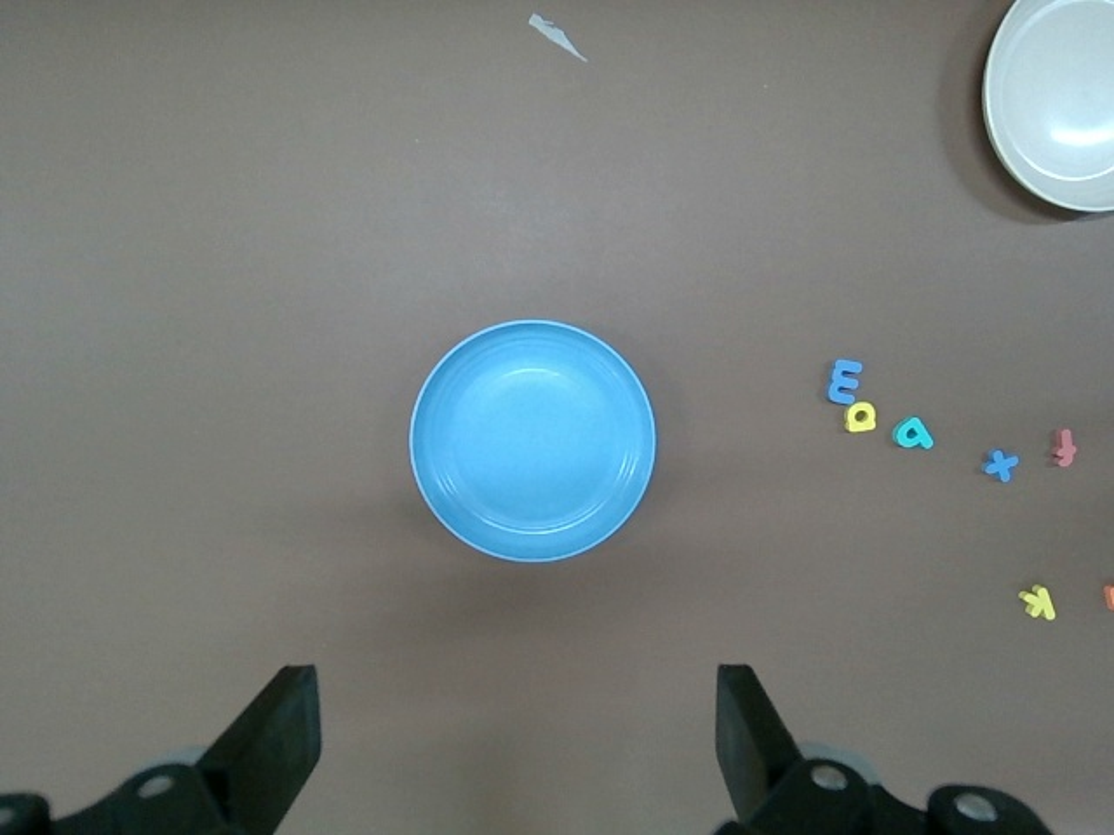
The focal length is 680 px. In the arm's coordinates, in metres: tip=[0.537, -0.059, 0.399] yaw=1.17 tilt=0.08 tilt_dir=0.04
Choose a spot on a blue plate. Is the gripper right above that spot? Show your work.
Blue plate: at (531, 427)
Going straight down, the gripper lands at: (533, 423)
Error right in the picture ≈ -0.001 m
Error up in the picture ≈ -0.002 m
Picture right, in the arm's axes = (cos(yaw), sin(yaw)) = (cos(1.17), sin(1.17)) = (0.390, 0.921)
Picture up, in the arm's axes = (-sin(yaw), cos(yaw)) = (-0.921, 0.390)
Move = error right · picture right + error up · picture up = -0.001 · (0.390, 0.921) + (-0.002) · (-0.921, 0.390) = (0.001, -0.002) m
Target = tip + move = (0.537, -0.059) + (0.001, -0.002) = (0.538, -0.061) m
Length of the move = √(0.001² + (-0.002)²) = 0.002 m
Lined up (within 0.02 m)? 0.002 < 0.02, so yes
